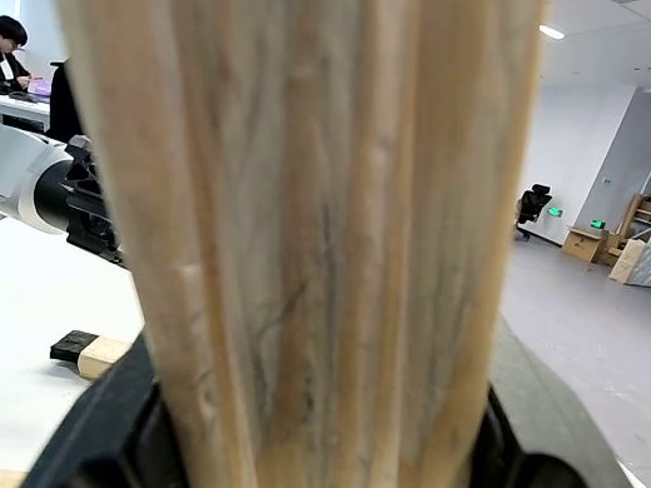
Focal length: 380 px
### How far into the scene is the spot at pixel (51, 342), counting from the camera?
34.0 centimeters

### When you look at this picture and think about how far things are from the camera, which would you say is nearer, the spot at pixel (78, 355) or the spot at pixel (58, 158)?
the spot at pixel (58, 158)

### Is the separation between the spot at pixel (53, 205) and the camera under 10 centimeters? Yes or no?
no

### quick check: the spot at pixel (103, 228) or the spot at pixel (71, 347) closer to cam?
the spot at pixel (103, 228)

